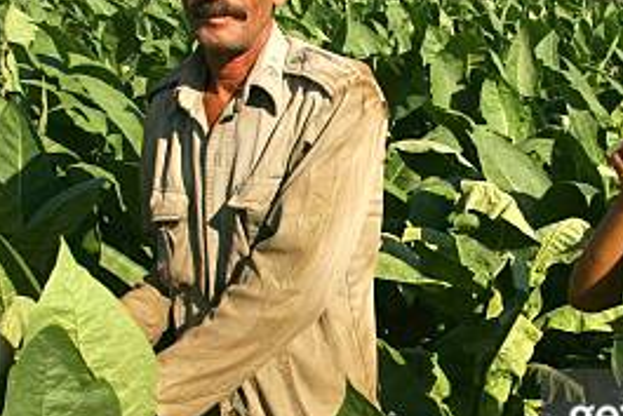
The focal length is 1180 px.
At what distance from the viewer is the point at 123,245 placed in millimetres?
3732

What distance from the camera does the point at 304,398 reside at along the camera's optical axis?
252cm

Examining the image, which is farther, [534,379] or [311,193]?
[534,379]

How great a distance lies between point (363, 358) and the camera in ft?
8.46

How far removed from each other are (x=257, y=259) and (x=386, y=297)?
168 cm

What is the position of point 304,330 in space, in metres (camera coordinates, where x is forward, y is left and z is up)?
(2.43, 0.01, -0.25)

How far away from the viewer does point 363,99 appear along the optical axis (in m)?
2.42

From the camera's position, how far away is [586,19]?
1439 centimetres

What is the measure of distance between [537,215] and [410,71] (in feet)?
13.8

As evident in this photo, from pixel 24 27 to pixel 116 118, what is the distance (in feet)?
9.14

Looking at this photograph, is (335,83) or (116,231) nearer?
(335,83)

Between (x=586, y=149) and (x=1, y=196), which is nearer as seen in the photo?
(x=1, y=196)

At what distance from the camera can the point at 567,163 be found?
4.28 meters

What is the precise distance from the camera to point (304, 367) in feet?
8.22

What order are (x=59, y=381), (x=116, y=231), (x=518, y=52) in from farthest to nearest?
(x=518, y=52) > (x=116, y=231) > (x=59, y=381)

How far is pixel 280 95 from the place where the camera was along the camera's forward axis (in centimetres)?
247

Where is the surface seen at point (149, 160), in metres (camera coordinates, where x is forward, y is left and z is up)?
(2.76, 0.37, 0.11)

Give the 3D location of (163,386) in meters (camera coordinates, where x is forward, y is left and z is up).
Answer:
(2.18, 0.27, -0.33)

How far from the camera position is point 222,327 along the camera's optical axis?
88.2 inches

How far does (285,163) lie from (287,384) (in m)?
0.47

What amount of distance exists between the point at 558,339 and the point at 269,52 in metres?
1.32

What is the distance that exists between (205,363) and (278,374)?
1.04 feet

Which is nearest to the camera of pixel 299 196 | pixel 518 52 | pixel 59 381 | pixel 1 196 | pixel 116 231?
pixel 59 381
